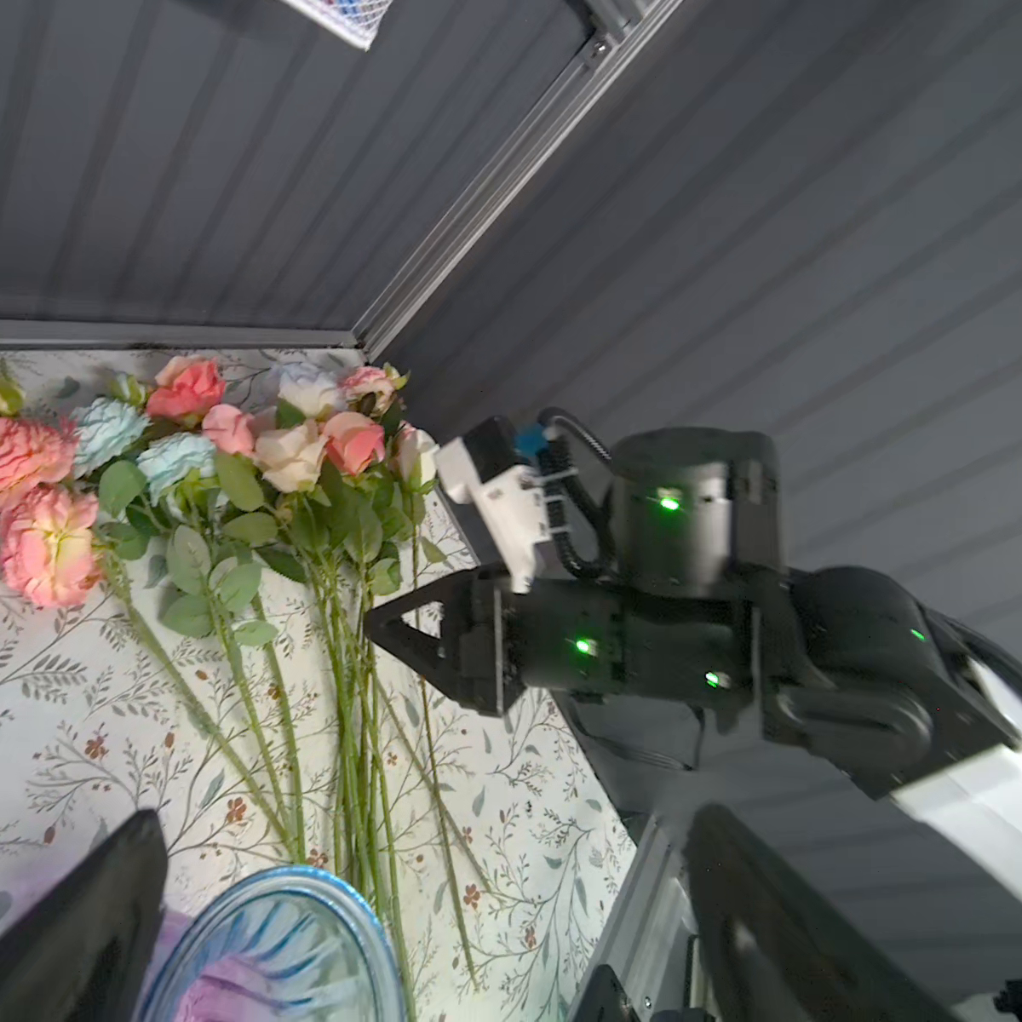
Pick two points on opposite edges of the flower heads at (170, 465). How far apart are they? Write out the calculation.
Real size ≈ 5.7 cm
Opposite edges: (146, 478), (212, 444)
Size in the image = sqrt((212 - 146)^2 + (478 - 444)^2) = 74 px
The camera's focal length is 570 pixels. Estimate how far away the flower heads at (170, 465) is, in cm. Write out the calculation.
Depth = focal length * real size / size in the image = 570 * 5.7 / 74 = 43.9 cm
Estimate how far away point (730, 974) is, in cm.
8.3
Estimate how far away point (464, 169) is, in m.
0.665
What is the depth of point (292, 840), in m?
0.432
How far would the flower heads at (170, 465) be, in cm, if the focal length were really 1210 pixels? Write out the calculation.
Depth = focal length * real size / size in the image = 1210 * 5.7 / 74 = 93.2 cm
